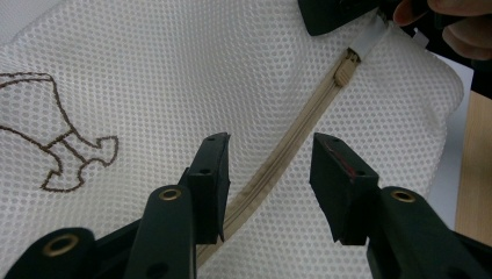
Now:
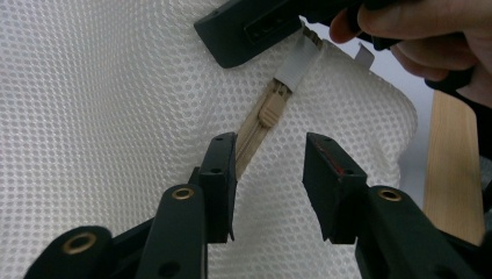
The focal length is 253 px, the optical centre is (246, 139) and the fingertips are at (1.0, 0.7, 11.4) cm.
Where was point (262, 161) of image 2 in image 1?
[335, 112]
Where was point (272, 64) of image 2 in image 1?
[349, 35]
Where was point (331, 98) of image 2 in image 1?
[393, 66]
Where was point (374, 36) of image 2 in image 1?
[438, 14]
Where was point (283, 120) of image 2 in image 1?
[353, 82]
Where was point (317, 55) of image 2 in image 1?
[384, 31]
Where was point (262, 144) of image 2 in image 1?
[335, 99]
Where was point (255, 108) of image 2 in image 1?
[333, 69]
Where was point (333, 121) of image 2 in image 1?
[394, 85]
